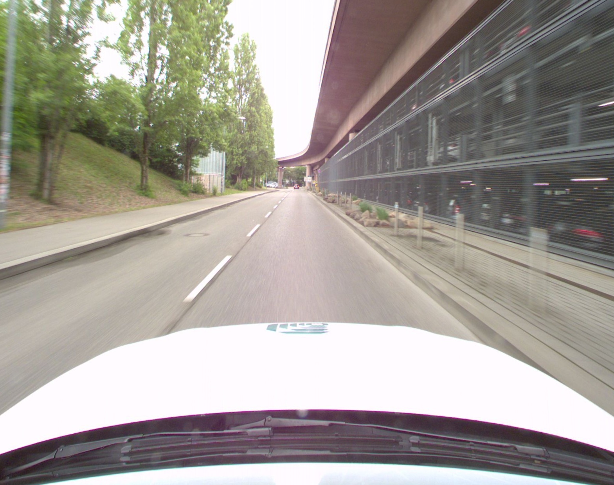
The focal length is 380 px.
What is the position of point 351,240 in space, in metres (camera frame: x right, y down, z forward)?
(1.17, -0.09, 10.42)

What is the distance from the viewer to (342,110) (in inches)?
1721

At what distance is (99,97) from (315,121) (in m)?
42.2

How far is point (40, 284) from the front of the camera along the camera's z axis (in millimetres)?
5813

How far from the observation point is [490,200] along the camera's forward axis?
10.1 metres

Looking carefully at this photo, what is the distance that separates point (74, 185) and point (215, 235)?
12005 mm

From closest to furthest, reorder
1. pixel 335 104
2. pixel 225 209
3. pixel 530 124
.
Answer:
pixel 530 124
pixel 225 209
pixel 335 104

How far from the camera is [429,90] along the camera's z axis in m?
14.4

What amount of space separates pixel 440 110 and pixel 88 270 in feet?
39.7

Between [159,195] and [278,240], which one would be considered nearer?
[278,240]

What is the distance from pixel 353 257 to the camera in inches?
318

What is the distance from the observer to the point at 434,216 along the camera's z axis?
14.3 m

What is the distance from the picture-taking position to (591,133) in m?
6.54

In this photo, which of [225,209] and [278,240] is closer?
[278,240]

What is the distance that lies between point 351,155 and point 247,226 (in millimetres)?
25795

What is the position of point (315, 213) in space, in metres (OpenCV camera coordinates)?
(0.42, -1.47, 19.28)

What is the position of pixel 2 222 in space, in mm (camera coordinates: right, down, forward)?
(-8230, -530, 9990)

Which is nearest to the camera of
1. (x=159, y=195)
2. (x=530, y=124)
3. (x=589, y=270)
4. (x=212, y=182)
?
(x=589, y=270)

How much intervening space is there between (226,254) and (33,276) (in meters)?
3.45

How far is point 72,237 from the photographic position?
364 inches

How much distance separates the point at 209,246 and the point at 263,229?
3797 millimetres

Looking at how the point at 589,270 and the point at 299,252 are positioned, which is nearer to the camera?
the point at 589,270

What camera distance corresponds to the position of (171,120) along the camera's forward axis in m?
23.3
